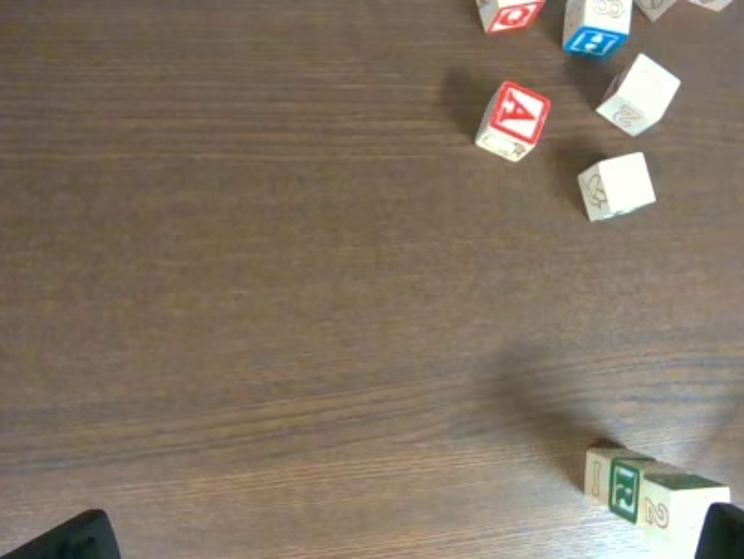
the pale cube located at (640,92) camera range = 35.0 centimeters
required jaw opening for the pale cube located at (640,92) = 3.6 centimeters
